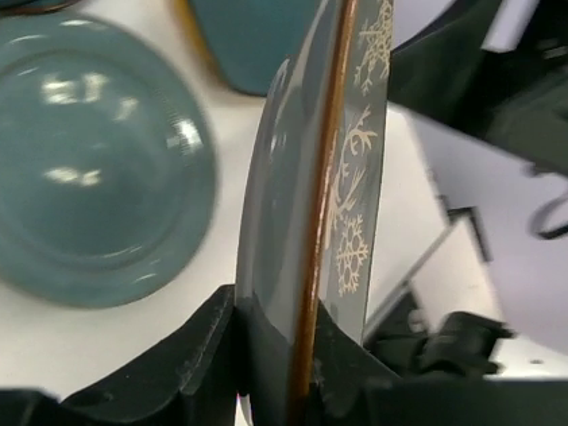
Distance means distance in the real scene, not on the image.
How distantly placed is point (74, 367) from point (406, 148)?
50.1 centimetres

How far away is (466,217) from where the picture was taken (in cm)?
80.3

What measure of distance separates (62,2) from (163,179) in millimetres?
146

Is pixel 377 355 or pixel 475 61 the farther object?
pixel 377 355

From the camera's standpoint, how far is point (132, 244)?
15.81 inches

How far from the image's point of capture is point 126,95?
0.41m

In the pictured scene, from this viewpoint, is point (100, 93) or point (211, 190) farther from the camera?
point (211, 190)

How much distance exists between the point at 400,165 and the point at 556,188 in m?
0.22

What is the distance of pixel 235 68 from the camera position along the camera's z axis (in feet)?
1.54

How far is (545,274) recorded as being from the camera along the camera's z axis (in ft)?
2.54

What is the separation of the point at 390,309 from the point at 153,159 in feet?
1.14

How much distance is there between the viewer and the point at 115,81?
0.41m

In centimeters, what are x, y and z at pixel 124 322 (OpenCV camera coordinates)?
(-12.4, 8.6, 40.7)

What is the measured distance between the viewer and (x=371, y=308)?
2.018ft

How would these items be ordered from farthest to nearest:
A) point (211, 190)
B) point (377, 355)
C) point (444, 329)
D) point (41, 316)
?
point (377, 355) → point (444, 329) → point (211, 190) → point (41, 316)

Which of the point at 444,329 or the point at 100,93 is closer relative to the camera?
the point at 100,93

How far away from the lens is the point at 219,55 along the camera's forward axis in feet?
1.51

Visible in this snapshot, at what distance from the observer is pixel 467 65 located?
27.6 centimetres

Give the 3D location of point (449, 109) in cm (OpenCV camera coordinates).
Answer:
(8.8, -5.5, 28.2)

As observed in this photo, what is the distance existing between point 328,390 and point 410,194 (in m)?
0.65

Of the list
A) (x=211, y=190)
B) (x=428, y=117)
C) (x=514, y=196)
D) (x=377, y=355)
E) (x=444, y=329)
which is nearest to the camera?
(x=428, y=117)

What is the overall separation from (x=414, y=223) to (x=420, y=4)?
0.29 metres

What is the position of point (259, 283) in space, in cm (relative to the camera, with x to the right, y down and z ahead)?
(-0.6, 1.6, 12.0)
